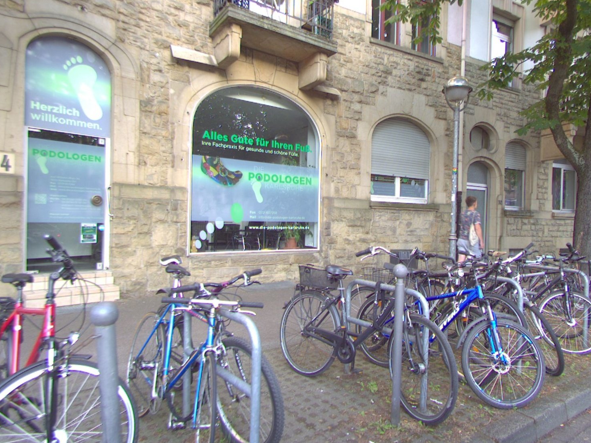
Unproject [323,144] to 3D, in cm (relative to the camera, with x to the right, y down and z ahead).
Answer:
(62, -159, 855)

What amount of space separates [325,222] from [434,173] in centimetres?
351

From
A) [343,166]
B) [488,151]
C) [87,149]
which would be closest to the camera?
[87,149]

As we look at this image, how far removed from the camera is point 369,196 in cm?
913

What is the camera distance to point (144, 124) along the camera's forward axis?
6.59 m

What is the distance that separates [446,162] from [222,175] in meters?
5.95

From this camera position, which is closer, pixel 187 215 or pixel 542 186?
pixel 187 215

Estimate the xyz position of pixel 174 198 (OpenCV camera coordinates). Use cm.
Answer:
(-202, -37, 684)

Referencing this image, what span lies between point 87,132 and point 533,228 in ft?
38.4

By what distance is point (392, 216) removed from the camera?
9.32 metres

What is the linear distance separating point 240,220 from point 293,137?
3600 mm

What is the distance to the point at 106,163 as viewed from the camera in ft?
21.2

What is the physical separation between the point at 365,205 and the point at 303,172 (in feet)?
5.64

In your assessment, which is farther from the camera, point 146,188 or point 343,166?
point 343,166

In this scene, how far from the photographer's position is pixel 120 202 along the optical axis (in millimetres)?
6343

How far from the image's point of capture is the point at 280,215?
803 centimetres

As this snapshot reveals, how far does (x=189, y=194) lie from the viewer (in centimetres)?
705

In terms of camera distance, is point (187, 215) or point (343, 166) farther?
point (343, 166)

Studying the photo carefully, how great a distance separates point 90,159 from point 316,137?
4.35 meters

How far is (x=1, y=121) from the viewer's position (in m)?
5.46

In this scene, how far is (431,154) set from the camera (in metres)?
10.1

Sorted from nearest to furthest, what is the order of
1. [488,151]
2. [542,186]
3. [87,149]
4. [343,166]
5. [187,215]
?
1. [87,149]
2. [187,215]
3. [343,166]
4. [488,151]
5. [542,186]

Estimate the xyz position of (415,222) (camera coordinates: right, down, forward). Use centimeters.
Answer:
(295, 2, 964)
